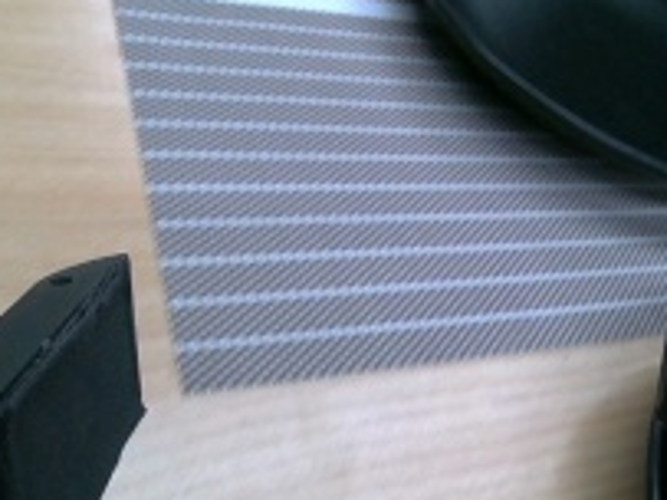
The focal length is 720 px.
whether the spot at <353, 419> is farther from the viewer than the spot at <326, 248> No.
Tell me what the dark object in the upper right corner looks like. It looks like a black plate or shallow dish with a curved rim.
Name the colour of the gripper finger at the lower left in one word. Black
I'm wondering how far the striped grey placemat at <333, 195> is from the black plate at <629, 14>. I need it in mm. Leave out the unit. 217
Tell me the distance from the viewpoint to the black plate at <629, 14>. I need it in mm. Leave out the unit. 352
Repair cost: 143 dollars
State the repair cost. 143 dollars
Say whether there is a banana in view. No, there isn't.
